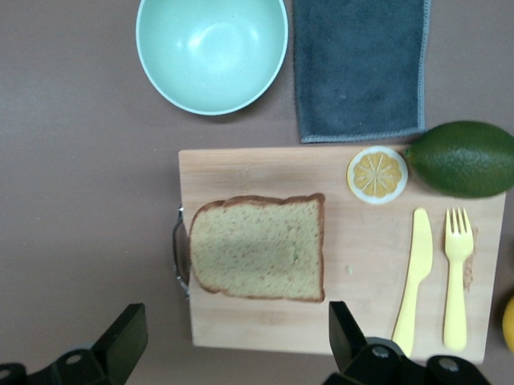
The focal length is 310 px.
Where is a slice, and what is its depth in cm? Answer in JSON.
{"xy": [255, 245], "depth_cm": 32.4}
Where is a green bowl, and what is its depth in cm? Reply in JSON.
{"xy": [211, 54], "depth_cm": 30.9}
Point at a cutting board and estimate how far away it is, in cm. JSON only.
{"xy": [366, 246], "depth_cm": 32.6}
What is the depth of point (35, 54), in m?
0.340
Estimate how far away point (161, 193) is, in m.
0.355
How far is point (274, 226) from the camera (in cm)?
31.7
